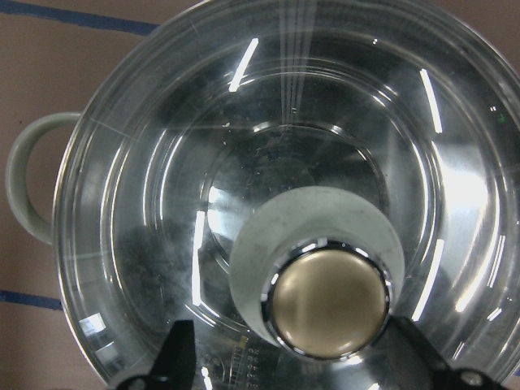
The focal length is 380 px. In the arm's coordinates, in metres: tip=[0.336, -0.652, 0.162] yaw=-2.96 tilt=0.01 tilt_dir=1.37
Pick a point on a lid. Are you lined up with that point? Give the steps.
Lid: at (161, 166)
Spot straight below the gripper: (277, 243)
Gap right in the image ≈ -0.078 m
Gap up in the image ≈ 0.069 m
Image right, in the arm's axes = (cos(yaw), sin(yaw)) = (cos(-2.96), sin(-2.96)) = (-0.984, -0.181)
Image up, in the arm's axes = (-sin(yaw), cos(yaw)) = (0.181, -0.984)
Move = gap right × image right + gap up × image up = -0.078 × (-0.984, -0.181) + 0.069 × (0.181, -0.984) = (0.089, -0.054) m
Target = tip + move = (0.336, -0.652) + (0.089, -0.054) = (0.425, -0.706) m
Distance to move = √(0.089² + (-0.054)²) = 0.104 m
Lined up (within 0.02 m)? 0.104 ≥ 0.02, so no
